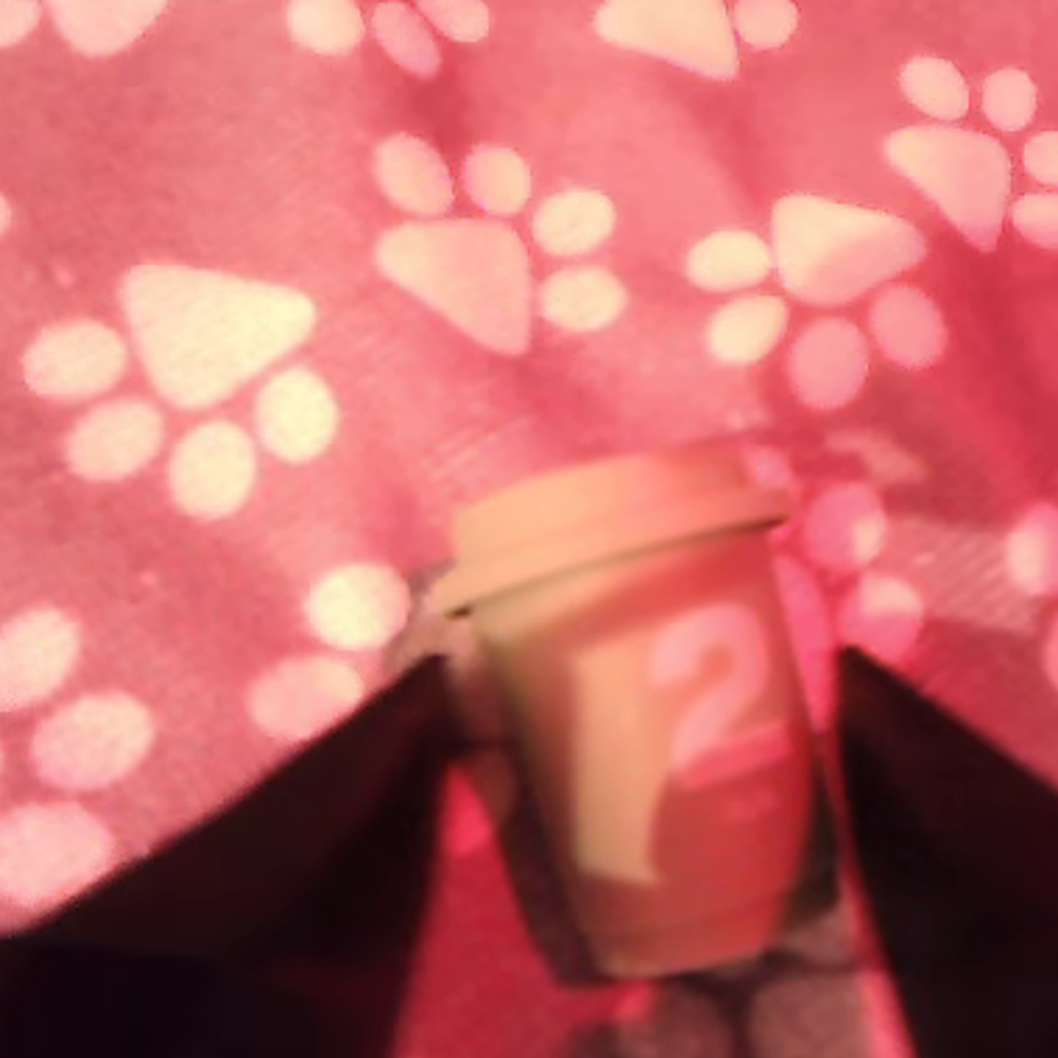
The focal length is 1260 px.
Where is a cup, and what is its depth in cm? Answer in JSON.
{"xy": [612, 582], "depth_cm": 11.0}
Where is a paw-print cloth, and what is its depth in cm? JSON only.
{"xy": [247, 149], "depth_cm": 15.7}
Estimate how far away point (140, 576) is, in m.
0.13
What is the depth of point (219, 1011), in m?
0.07
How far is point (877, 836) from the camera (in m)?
0.11
